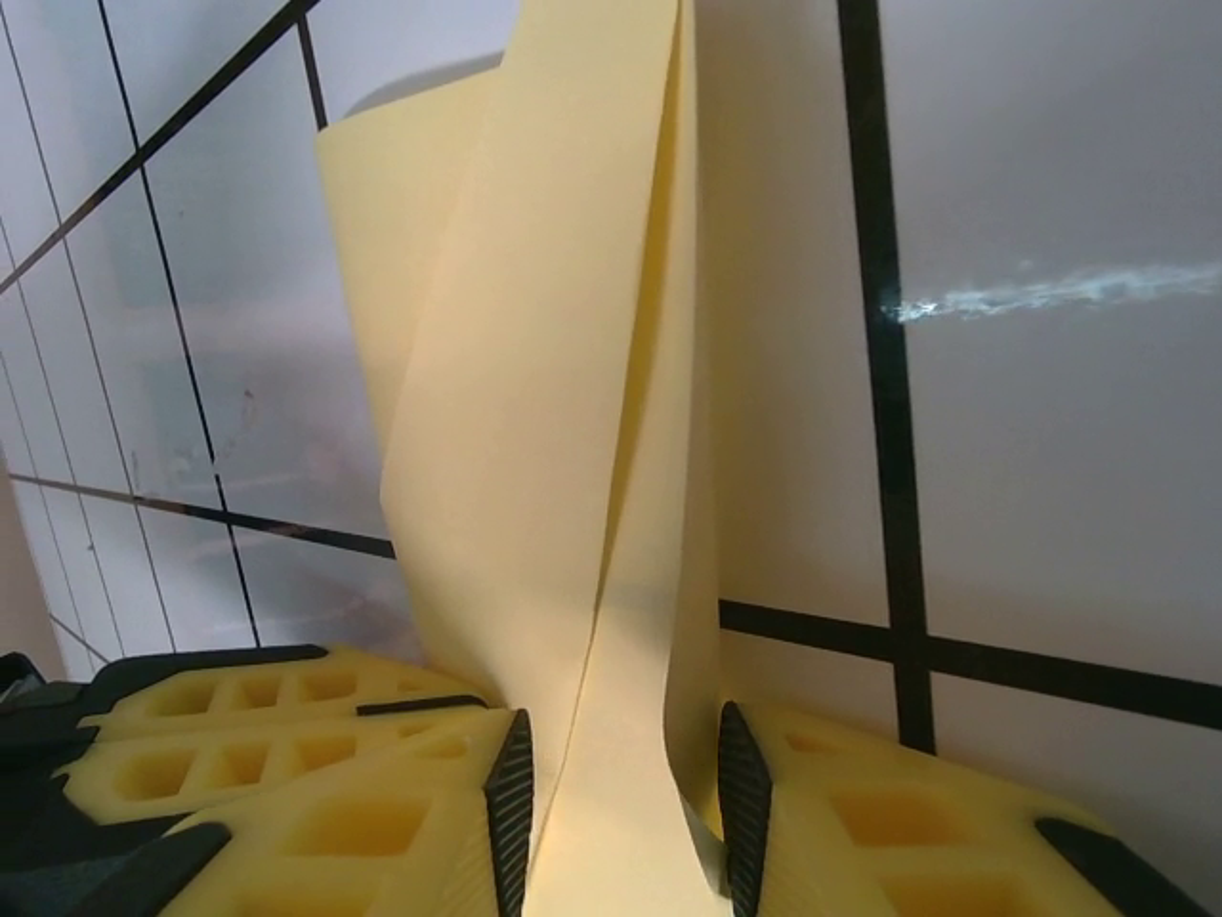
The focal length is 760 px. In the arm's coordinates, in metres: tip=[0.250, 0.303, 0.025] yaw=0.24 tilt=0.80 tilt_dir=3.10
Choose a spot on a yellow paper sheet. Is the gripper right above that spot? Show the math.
Yellow paper sheet: at (510, 205)
Going straight down, the gripper lands at: (672, 716)
Error right in the picture ≈ -0.027 m
Error up in the picture ≈ 0.065 m
Picture right, in the arm's axes = (cos(yaw), sin(yaw)) = (cos(0.24), sin(0.24)) = (0.971, 0.238)
Picture up, in the arm's axes = (-sin(yaw), cos(yaw)) = (-0.238, 0.971)
Move = error right × picture right + error up × picture up = -0.027 × (0.971, 0.238) + 0.065 × (-0.238, 0.971) = (-0.042, 0.057) m
Target = tip + move = (0.250, 0.303) + (-0.042, 0.057) = (0.208, 0.360) m
Length of the move = √((-0.042)² + 0.057²) = 0.071 m
Lined up (within 0.02 m)? 0.071 ≥ 0.02, so no
